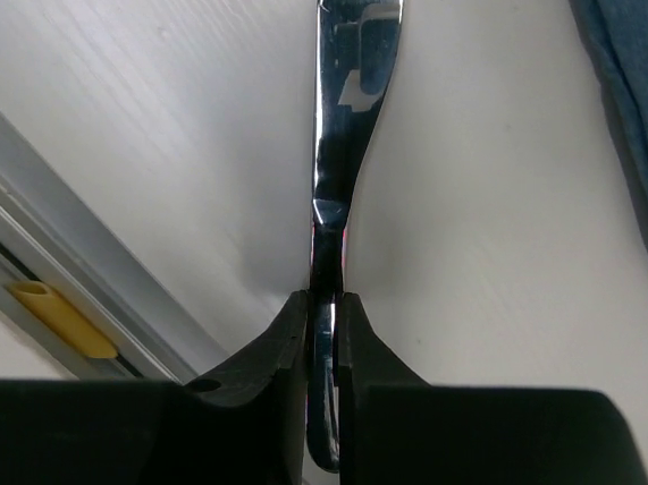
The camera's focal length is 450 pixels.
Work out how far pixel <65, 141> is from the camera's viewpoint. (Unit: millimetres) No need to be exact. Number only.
131

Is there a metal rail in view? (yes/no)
Yes

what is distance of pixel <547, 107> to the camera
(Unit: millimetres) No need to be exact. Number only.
128

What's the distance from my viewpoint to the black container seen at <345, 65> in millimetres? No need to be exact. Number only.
No black container in view

